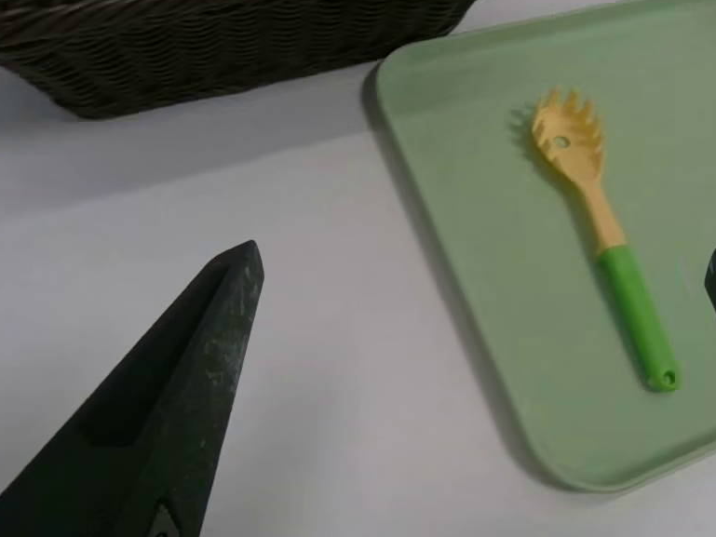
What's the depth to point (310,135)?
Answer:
about 34.2 centimetres
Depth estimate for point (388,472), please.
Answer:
about 26.0 centimetres
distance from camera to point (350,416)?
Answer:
about 27.1 centimetres
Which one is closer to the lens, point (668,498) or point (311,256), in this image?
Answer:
point (668,498)
